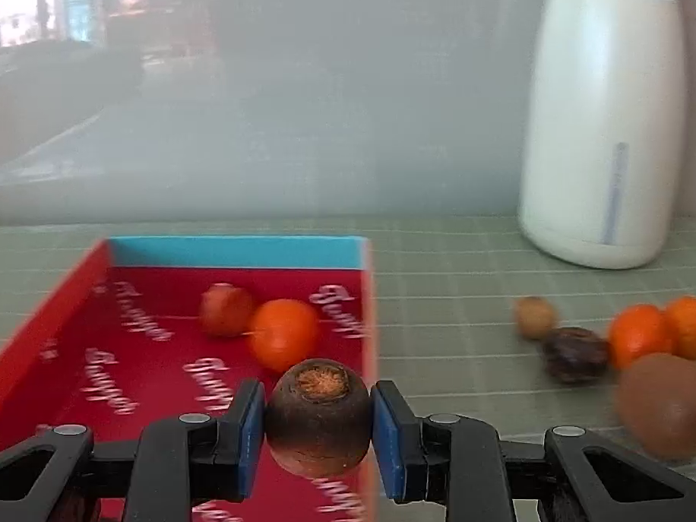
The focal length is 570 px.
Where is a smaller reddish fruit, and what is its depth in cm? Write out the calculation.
Position in the image: (224, 309)
Endpoints: (222, 337), (232, 285)
Apparent span = √((232 - 222)² + (337 - 285)²) = 53 px
True span ≈ 3.1 cm
Distance = focal length × true span / apparent span = 570 × 3.1 / 53 = 33.3 cm
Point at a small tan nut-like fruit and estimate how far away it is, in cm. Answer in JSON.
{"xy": [535, 317], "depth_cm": 31.6}
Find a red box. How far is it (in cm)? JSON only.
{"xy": [39, 340], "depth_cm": 26.0}
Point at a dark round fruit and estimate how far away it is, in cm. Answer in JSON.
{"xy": [317, 425], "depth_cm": 12.3}
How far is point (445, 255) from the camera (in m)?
0.43
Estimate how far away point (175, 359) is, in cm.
32.0
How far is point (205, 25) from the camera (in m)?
0.47
